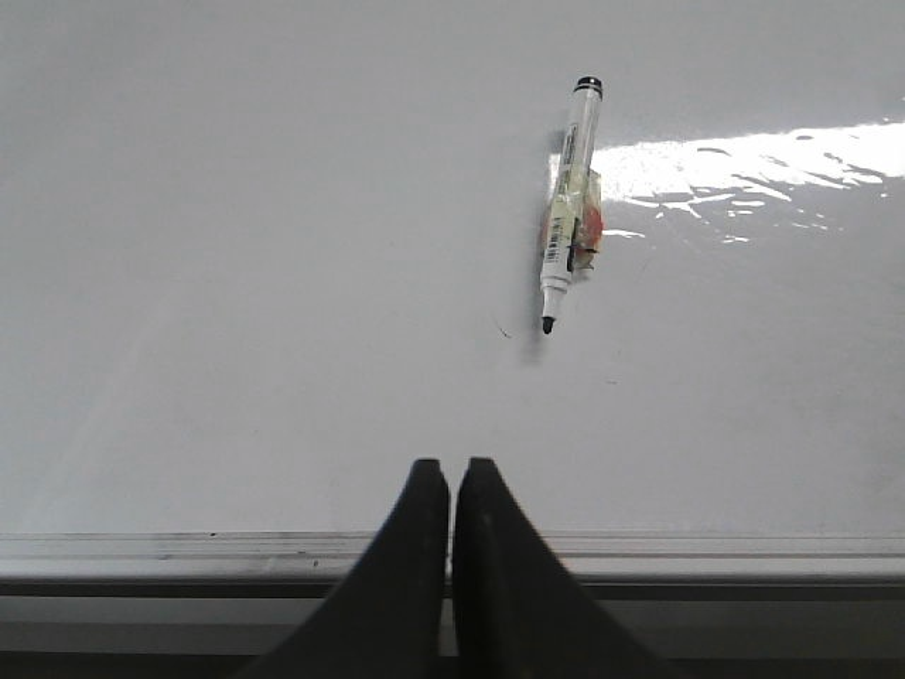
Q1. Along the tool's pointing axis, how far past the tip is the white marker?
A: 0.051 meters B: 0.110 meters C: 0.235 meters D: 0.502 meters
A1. C

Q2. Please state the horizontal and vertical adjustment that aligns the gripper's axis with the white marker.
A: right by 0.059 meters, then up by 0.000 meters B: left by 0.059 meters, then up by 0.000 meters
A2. A

